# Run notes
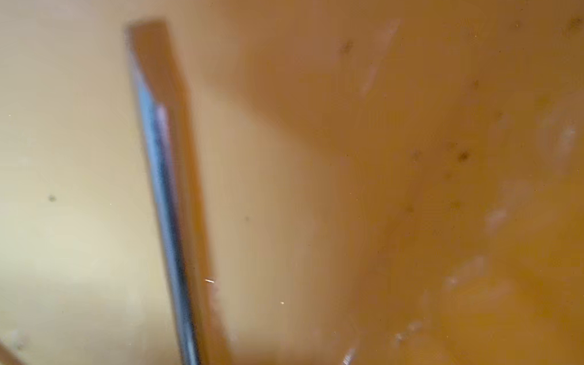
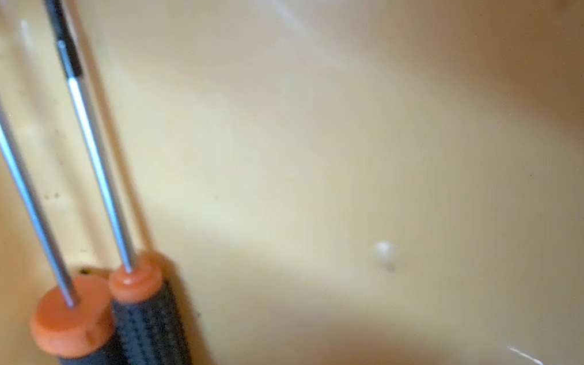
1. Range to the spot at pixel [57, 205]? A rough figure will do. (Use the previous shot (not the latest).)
I'd estimate 6 cm.
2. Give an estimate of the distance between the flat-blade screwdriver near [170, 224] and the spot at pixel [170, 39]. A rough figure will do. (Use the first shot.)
Roughly 3 cm.
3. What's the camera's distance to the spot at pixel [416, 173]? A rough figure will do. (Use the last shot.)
Around 7 cm.
